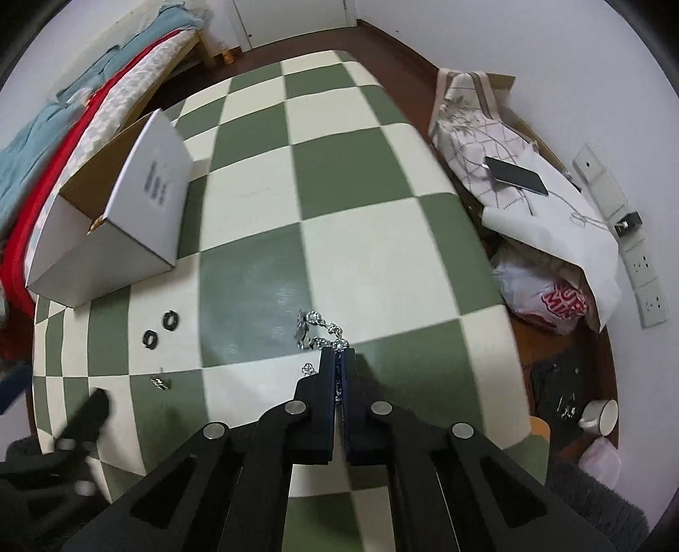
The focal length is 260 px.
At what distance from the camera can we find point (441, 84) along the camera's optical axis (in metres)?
0.43

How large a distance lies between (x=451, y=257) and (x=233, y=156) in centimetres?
18.7

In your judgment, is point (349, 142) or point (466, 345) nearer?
point (466, 345)

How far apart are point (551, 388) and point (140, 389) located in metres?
0.73

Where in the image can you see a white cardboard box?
[115,221]

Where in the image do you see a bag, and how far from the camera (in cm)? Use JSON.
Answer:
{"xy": [488, 123], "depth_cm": 47.9}

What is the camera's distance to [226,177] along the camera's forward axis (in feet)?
0.59

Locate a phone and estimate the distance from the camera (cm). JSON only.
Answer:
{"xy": [516, 174], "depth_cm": 41.5}

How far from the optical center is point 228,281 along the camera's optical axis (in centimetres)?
15.0

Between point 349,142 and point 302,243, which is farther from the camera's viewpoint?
point 349,142

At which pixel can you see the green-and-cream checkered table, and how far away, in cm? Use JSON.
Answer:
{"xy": [361, 238], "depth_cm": 14.8}

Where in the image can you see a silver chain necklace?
(316, 329)

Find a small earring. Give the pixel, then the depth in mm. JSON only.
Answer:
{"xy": [159, 382], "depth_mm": 132}

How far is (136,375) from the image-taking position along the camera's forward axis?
138mm

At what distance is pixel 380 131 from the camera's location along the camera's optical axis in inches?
6.99

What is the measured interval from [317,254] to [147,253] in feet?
0.36

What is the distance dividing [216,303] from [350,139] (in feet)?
0.50

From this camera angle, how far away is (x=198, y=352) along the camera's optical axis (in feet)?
0.45

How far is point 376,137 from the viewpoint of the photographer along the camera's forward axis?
0.575ft

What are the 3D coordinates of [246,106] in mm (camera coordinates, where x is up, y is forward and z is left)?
(194, 218, 97)

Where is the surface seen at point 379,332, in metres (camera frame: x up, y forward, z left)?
(-0.022, 0.130, -0.021)

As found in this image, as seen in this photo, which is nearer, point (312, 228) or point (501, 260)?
point (312, 228)

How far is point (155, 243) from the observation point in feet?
0.45
